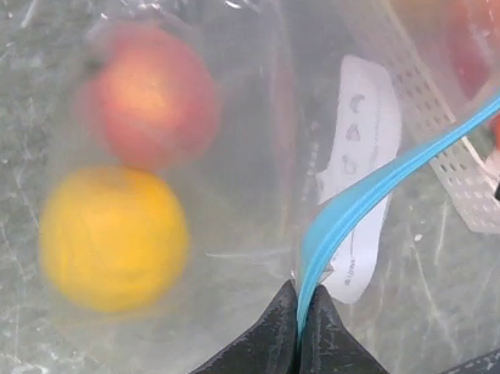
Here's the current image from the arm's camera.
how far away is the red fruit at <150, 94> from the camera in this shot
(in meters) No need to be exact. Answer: 0.40
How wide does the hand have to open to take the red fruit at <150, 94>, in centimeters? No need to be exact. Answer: 10
